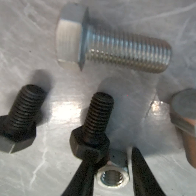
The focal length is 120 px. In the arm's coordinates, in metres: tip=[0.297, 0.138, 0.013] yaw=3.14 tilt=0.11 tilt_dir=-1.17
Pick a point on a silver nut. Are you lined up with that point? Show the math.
Silver nut: pixel (112, 176)
Spot straight below the gripper: (112, 155)
Error right in the image: about 0.000 m
Error up in the image: about -0.008 m
Image right, in the arm's axes = (cos(yaw), sin(yaw)) = (cos(3.14), sin(3.14)) = (-1.000, 0.002)
Image up, in the arm's axes = (-sin(yaw), cos(yaw)) = (-0.002, -1.000)
Move = error right * image right + error up * image up = 0.000 * (-1.000, 0.002) + (-0.008) * (-0.002, -1.000) = (0.000, 0.008) m
New position = tip + move = (0.297, 0.138) + (0.000, 0.008) = (0.297, 0.146) m
Length of the move = sqrt(0.000^2 + 0.008^2) = 0.008 m
Lined up (within 0.02 m)? 0.008 < 0.02, so yes
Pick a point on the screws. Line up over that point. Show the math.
Screws: pixel (113, 43)
Spot straight below the gripper: (112, 155)
Error right in the image: about 0.001 m
Error up in the image: about 0.077 m
Image right, in the arm's axes = (cos(yaw), sin(yaw)) = (cos(3.14), sin(3.14)) = (-1.000, 0.002)
Image up, in the arm's axes = (-sin(yaw), cos(yaw)) = (-0.002, -1.000)
Move = error right * image right + error up * image up = 0.001 * (-1.000, 0.002) + 0.077 * (-0.002, -1.000) = (-0.001, -0.077) m
New position = tip + move = (0.297, 0.138) + (-0.001, -0.077) = (0.296, 0.061) m
Length of the move = sqrt((-0.001)^2 + (-0.077)^2) = 0.077 m
Lined up to begin with (within 0.02 m)? 0.077 >= 0.02, so no
